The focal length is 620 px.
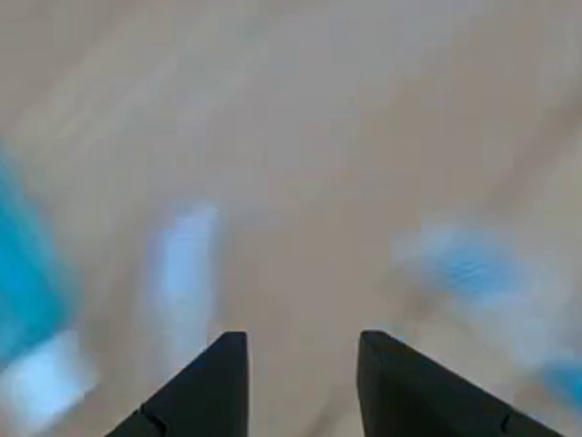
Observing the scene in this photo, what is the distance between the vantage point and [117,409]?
0.193 metres

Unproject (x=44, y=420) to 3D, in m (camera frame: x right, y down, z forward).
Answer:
(-0.078, 0.064, 0.189)

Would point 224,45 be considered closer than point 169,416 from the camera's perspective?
No

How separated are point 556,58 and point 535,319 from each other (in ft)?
0.313

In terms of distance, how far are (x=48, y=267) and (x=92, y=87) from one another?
6.1 cm

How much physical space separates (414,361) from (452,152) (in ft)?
0.475

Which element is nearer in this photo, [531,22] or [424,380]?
[424,380]

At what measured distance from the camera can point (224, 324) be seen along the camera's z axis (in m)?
0.203

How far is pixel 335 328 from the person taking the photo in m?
0.210

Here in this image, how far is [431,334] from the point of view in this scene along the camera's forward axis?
8.52 inches

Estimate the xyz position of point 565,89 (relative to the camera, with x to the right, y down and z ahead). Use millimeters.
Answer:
(100, -47, 236)

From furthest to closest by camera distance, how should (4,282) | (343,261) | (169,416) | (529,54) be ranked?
(529,54), (343,261), (4,282), (169,416)

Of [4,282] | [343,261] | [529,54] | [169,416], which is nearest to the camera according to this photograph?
[169,416]

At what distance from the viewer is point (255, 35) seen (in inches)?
8.50

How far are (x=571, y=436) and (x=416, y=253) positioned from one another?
8.4 cm

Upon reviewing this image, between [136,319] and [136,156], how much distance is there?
0.054 meters

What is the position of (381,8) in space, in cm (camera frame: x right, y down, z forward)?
(3.2, -7.4, 22.6)

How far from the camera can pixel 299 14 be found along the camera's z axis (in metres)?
0.220

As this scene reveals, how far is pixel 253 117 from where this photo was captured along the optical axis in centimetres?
21.3

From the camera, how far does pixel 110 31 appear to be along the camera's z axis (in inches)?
8.13

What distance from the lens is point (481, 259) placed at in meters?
0.223

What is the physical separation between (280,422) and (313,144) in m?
0.094
